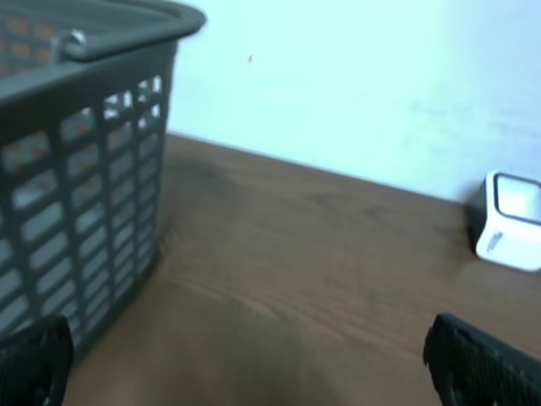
[request] How far in front of the end effector tip, along its axis, is the basket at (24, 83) (inches)? Roughly is fine. Spell it out.
[reply] Three inches.
[request] what's the in-plane offset to the basket from the tool tip's line
[inches] Roughly is fine. Spell it out.
[reply] Left by four inches; up by two inches.
